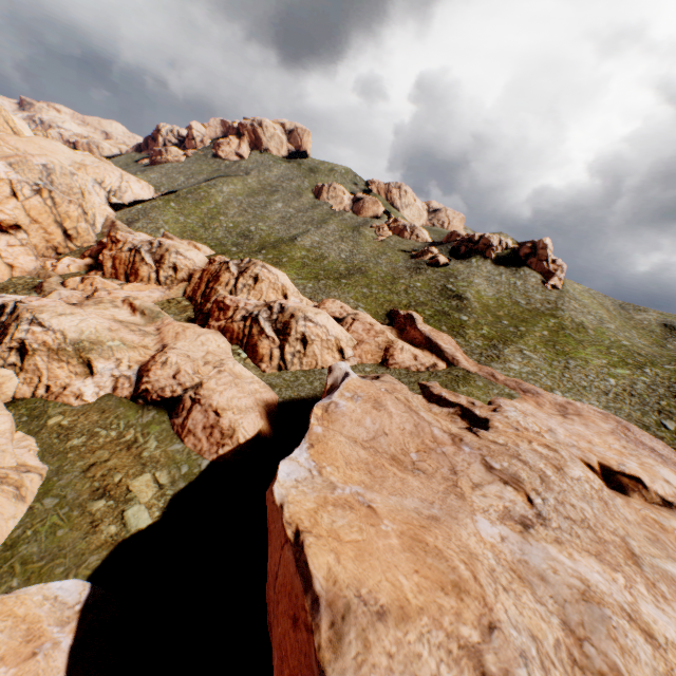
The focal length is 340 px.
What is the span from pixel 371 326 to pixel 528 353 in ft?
71.1

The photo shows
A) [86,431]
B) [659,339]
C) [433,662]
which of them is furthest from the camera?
[659,339]

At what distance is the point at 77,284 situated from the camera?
51344mm

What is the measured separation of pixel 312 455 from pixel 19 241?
65.0 m

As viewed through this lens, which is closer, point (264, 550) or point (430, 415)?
point (264, 550)

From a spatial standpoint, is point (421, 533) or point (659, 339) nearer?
point (421, 533)

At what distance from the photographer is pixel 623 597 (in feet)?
47.4

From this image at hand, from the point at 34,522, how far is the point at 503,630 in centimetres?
2605

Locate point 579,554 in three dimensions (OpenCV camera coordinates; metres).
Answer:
(11.45, 10.24, 16.03)

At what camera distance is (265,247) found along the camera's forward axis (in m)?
75.5

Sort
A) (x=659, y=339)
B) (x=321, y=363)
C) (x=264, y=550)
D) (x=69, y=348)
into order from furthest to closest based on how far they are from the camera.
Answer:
(x=659, y=339) → (x=321, y=363) → (x=69, y=348) → (x=264, y=550)

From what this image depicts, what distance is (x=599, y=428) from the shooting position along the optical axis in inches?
1256

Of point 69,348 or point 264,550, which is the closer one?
point 264,550

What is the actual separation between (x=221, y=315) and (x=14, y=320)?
1946 cm

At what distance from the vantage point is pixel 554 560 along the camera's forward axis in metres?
15.3

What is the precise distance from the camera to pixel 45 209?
57375 mm

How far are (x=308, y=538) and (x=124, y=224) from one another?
81.7m

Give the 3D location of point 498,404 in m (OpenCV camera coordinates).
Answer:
(16.27, 6.71, 34.38)

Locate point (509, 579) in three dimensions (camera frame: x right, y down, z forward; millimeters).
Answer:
(6982, 9818, 13750)

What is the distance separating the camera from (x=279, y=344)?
3906 cm

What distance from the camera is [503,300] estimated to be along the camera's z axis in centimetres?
6175

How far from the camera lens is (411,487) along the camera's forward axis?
18297mm

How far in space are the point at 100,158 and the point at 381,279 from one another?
234 feet
